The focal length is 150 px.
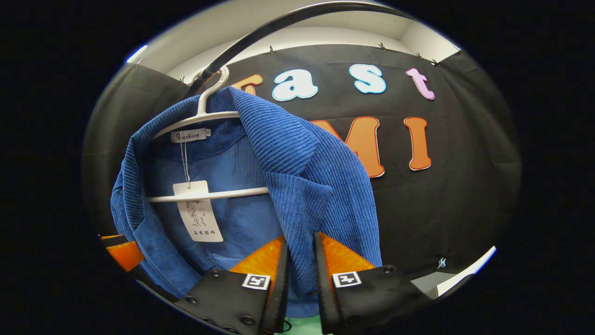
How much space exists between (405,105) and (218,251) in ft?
3.189

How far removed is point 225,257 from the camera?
177 millimetres

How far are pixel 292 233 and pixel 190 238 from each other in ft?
0.568

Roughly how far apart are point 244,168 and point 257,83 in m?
0.862

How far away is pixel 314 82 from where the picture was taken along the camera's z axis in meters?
0.670

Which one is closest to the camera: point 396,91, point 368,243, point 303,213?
point 303,213

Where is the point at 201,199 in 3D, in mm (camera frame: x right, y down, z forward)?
(-118, 39, 148)

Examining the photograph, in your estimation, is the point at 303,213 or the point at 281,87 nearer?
the point at 303,213

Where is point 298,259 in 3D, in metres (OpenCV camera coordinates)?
(-0.001, 0.084, 0.105)

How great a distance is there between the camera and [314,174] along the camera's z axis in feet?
0.488

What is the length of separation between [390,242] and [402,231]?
0.326 feet

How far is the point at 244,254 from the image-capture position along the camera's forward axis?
175 mm

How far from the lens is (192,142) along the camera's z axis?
5.87 inches

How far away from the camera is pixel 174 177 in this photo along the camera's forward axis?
0.467 feet

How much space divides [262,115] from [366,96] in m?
0.729

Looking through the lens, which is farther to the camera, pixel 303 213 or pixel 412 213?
pixel 412 213

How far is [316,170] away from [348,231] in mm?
98

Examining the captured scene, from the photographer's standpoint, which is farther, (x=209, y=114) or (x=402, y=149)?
(x=402, y=149)

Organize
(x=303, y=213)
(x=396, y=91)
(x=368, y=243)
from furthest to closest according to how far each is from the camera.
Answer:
(x=396, y=91) → (x=368, y=243) → (x=303, y=213)

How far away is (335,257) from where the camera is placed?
0.285 ft

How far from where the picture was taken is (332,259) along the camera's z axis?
3.31 inches

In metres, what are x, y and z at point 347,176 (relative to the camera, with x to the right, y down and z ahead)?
(0.056, 0.006, 0.163)

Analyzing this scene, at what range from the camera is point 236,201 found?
0.529 feet
